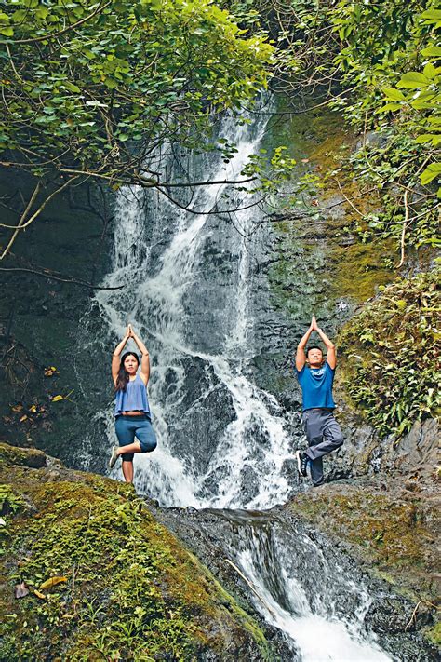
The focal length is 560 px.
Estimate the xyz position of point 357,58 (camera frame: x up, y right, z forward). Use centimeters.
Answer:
(281, 141, 574)

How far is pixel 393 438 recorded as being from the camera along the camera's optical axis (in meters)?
7.44

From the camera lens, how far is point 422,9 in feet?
16.5

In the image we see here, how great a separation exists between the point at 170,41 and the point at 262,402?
5.64m

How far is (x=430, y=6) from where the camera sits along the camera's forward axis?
12.7ft

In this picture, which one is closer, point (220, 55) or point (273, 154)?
point (220, 55)

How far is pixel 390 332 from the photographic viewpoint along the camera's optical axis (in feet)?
27.6

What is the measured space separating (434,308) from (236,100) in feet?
13.6

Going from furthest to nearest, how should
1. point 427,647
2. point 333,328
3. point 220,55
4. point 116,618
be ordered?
point 333,328 > point 220,55 > point 427,647 > point 116,618

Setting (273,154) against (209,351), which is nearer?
(209,351)

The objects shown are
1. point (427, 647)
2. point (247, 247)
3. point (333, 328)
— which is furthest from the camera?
point (247, 247)

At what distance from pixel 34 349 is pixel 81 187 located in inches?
164

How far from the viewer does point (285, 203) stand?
11523mm

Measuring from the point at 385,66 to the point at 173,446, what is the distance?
6492 mm

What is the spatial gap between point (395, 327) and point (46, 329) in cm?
648

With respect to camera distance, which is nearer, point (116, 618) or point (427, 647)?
point (116, 618)

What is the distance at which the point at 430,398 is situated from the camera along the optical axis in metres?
7.20

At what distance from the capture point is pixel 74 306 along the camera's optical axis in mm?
11320

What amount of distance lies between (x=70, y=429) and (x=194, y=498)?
274cm

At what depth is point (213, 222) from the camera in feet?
40.1

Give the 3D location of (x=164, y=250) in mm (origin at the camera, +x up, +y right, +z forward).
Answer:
(1806, -1271, 12594)

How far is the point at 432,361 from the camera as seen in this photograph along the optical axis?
7562 millimetres

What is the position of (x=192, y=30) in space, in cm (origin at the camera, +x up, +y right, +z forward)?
(375, -35, 696)
